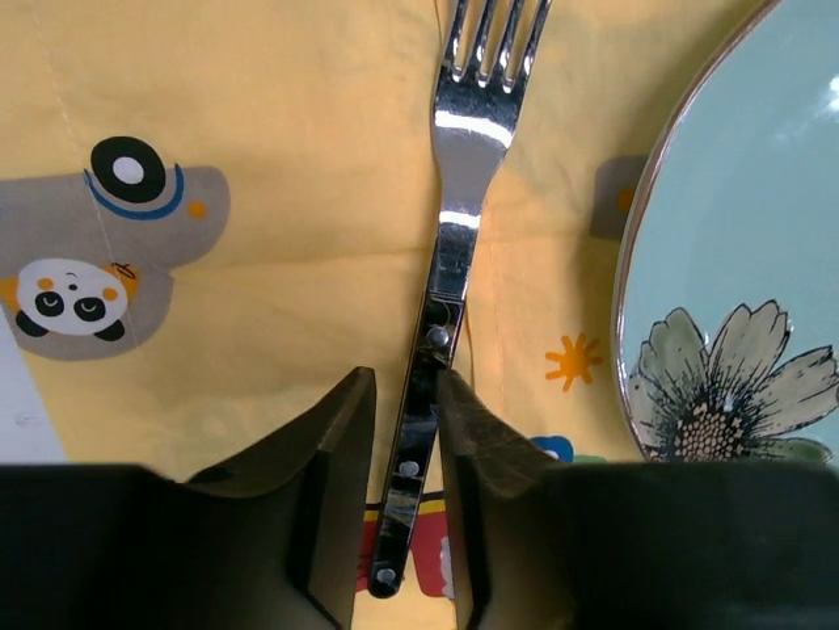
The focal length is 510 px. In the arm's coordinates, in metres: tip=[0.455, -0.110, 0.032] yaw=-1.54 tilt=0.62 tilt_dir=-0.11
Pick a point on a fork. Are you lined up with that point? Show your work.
Fork: pixel (452, 250)
Going straight down, the gripper lands at: (402, 373)
Error right in the image ≈ 0.015 m
Error up in the image ≈ 0.037 m
Image right, in the arm's axes = (cos(yaw), sin(yaw)) = (cos(-1.54), sin(-1.54)) = (0.031, -1.000)
Image up, in the arm's axes = (-sin(yaw), cos(yaw)) = (1.000, 0.031)
Move = error right * image right + error up * image up = 0.015 * (0.031, -1.000) + 0.037 * (1.000, 0.031) = (0.037, -0.014) m
New position = tip + move = (0.455, -0.110) + (0.037, -0.014) = (0.492, -0.124) m
Distance to move = sqrt(0.037^2 + (-0.014)^2) = 0.040 m
Lined up (within 0.02 m)? 0.040 >= 0.02, so no
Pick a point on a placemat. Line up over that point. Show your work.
Placemat: pixel (261, 131)
Going straight down, the gripper lands at: (402, 373)
Error right in the image ≈ -0.036 m
Error up in the image ≈ 0.068 m
Image right, in the arm's axes = (cos(yaw), sin(yaw)) = (cos(-1.54), sin(-1.54)) = (0.031, -1.000)
Image up, in the arm's axes = (-sin(yaw), cos(yaw)) = (1.000, 0.031)
Move = error right * image right + error up * image up = -0.036 * (0.031, -1.000) + 0.068 * (1.000, 0.031) = (0.067, 0.038) m
New position = tip + move = (0.455, -0.110) + (0.067, 0.038) = (0.522, -0.072) m
Distance to move = sqrt(0.067^2 + 0.038^2) = 0.077 m
Already lined up (within 0.02 m)? 0.077 >= 0.02, so no
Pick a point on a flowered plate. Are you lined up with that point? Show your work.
Flowered plate: pixel (749, 236)
Going straight down, the gripper lands at: (402, 373)
Error right in the image ≈ 0.103 m
Error up in the image ≈ 0.040 m
Image right, in the arm's axes = (cos(yaw), sin(yaw)) = (cos(-1.54), sin(-1.54)) = (0.031, -1.000)
Image up, in the arm's axes = (-sin(yaw), cos(yaw)) = (1.000, 0.031)
Move = error right * image right + error up * image up = 0.103 * (0.031, -1.000) + 0.040 * (1.000, 0.031) = (0.043, -0.102) m
New position = tip + move = (0.455, -0.110) + (0.043, -0.102) = (0.498, -0.212) m
Distance to move = sqrt(0.043^2 + (-0.102)^2) = 0.111 m
Lined up (within 0.02 m)? 0.111 >= 0.02, so no
